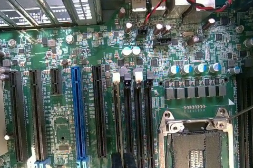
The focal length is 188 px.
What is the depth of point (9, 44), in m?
0.189
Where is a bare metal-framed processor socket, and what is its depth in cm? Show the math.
Position in the image: (196, 154)
Edge pixels: (160, 155), (233, 150)
Span in pixels = √((233 − 160)² + (155 − 150)²) = 73 px
Real span ≈ 7.6 cm
Depth = focal length × real span / span in pixels = 188 × 7.6 / 73 = 19.6 cm
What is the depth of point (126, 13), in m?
0.186
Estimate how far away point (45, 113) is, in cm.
19.2
